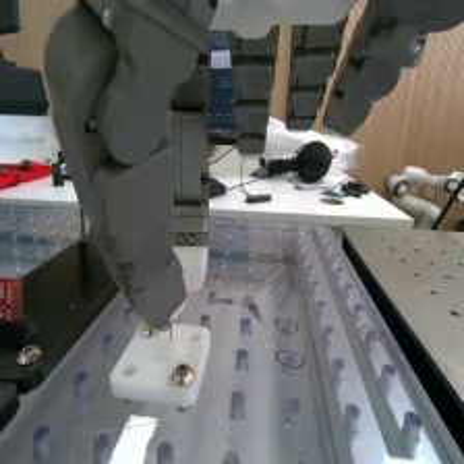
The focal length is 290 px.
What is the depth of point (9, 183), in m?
0.766
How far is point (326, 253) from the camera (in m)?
0.269
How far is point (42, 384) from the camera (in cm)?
13.0
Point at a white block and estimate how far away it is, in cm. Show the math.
Location: (197, 344)
Opposite edges: (121, 356), (203, 369)
Apparent size = √((203 - 121)² + (369 - 356)²) = 83 px
Actual size ≈ 4.0 cm
Depth = focal length × actual size / apparent size = 290 × 4.0 / 83 = 14.0 cm
